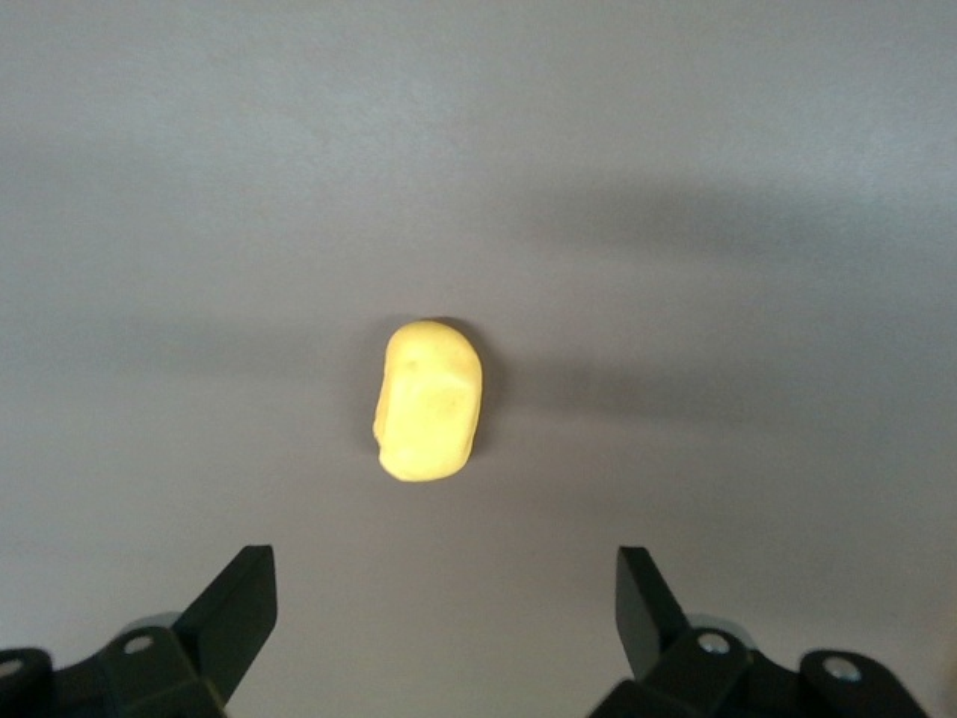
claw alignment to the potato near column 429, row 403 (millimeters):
left by 17; up by 31
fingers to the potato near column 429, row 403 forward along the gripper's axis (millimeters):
136
